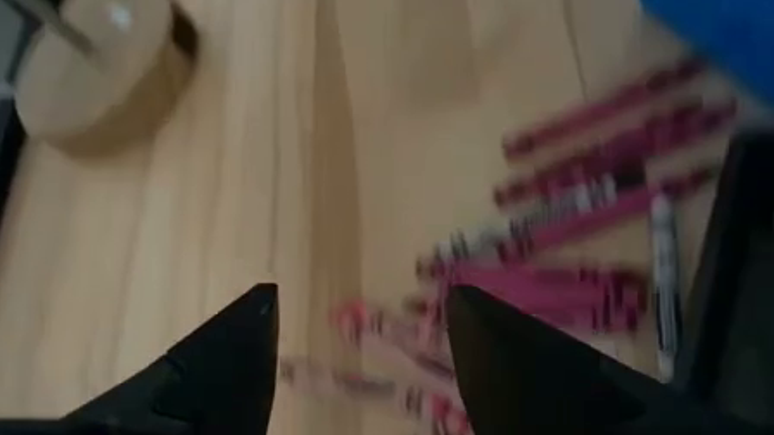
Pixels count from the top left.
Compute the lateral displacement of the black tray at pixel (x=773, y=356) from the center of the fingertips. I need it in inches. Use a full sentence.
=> Seen from the wrist camera, the black tray at pixel (x=773, y=356) is offset from the fingertips by 5.8 in right.
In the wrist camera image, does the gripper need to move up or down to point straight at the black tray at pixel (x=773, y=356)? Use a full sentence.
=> In the camera picture, the vertical way to aim at the black tray at pixel (x=773, y=356) is down.
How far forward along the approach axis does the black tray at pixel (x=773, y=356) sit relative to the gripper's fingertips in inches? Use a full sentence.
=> Only counting the approach direction, the black tray at pixel (x=773, y=356) is forward of the fingertip plane by 2.7 in.
